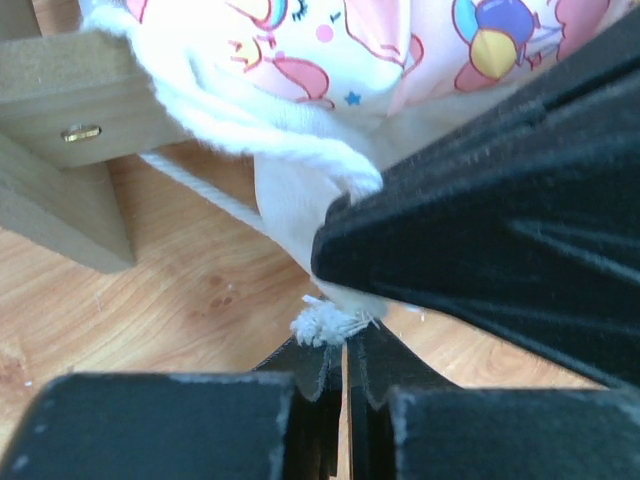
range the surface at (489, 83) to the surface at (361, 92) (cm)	3.7
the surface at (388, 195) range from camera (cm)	7.4
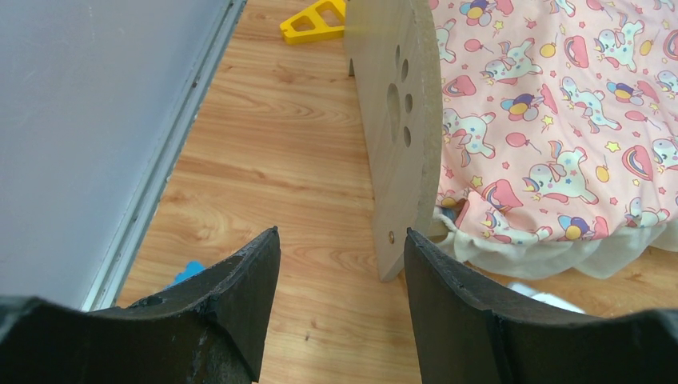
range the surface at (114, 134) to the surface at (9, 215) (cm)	14.7
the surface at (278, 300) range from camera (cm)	38.4
